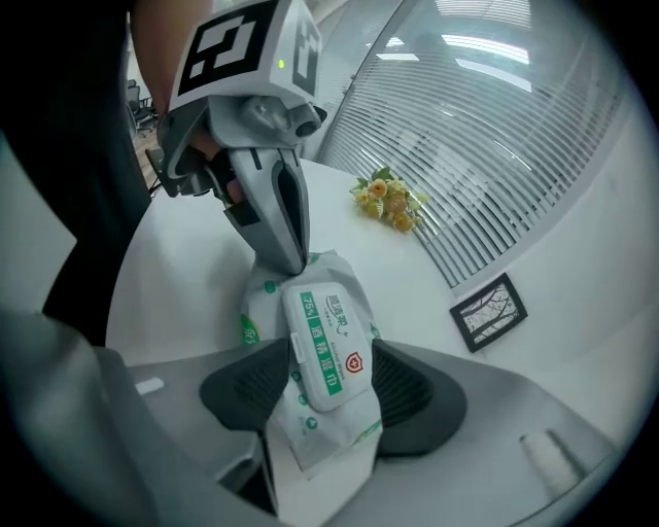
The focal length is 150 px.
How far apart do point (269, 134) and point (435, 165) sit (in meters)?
0.553

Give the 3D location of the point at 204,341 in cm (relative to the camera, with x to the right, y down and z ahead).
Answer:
(-12.1, 7.7, 11.7)

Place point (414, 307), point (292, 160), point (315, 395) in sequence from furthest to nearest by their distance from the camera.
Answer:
point (414, 307)
point (292, 160)
point (315, 395)

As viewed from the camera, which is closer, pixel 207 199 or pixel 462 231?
pixel 207 199

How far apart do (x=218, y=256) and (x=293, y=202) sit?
0.123 m

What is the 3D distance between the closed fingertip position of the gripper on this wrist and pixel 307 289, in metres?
0.040

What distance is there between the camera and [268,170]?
0.097 metres

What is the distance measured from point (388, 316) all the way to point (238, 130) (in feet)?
0.890

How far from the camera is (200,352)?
0.110 metres

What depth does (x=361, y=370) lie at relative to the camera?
0.383 ft

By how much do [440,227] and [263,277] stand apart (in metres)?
0.519

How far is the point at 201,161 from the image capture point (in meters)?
0.086

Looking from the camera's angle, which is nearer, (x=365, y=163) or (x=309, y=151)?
(x=365, y=163)

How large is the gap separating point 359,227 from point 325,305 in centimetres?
25.3

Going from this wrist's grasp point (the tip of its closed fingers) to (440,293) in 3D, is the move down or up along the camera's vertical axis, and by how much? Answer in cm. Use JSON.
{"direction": "down", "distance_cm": 2.7}

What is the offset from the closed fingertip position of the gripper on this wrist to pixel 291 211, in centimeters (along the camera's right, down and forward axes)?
(-2.8, -10.1, 3.3)

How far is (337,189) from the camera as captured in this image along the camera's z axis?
0.423 meters

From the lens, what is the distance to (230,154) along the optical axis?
7.1cm

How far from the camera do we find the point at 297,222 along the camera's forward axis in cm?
14.0

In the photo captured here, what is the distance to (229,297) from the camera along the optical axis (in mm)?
152

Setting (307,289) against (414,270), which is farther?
(414,270)

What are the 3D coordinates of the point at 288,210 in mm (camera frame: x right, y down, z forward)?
(-39, -49, 140)

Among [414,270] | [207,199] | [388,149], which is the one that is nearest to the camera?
[207,199]

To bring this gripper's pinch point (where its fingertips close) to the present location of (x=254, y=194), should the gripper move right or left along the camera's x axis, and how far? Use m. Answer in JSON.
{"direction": "left", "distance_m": 0.040}

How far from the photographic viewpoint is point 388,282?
0.910ft

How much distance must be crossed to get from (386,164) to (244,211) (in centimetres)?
67.3

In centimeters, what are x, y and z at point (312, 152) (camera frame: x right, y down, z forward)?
(-13.9, -88.0, 109.9)
